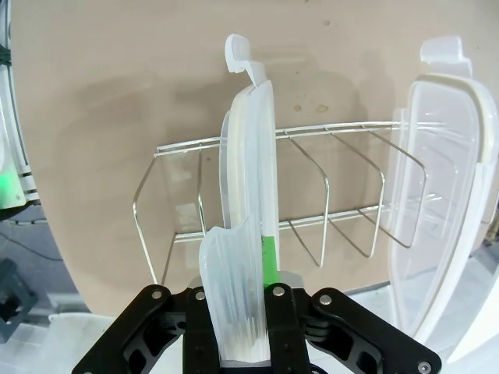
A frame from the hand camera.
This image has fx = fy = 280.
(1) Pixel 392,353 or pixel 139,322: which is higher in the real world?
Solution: pixel 392,353
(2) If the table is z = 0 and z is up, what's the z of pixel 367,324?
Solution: ~186 mm
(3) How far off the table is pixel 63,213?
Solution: ~0 mm
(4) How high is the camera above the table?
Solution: ~240 mm
